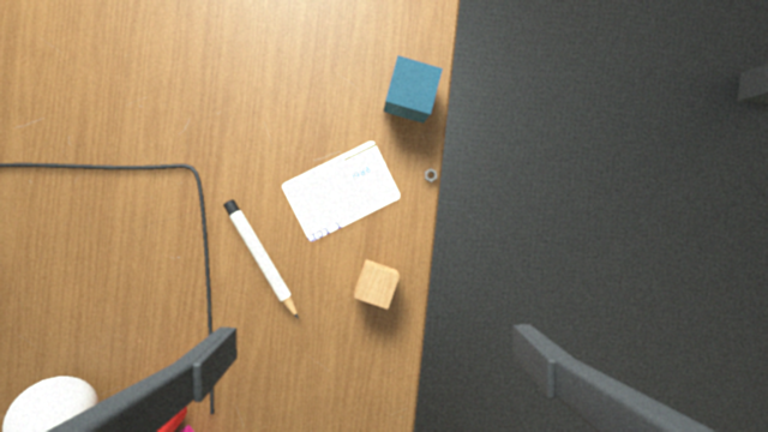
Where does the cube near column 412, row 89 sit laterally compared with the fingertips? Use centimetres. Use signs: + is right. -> 2.8
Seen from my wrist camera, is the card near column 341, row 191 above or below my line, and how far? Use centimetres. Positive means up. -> 5.2
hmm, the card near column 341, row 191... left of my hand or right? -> left
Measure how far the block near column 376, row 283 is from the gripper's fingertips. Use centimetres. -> 17.6
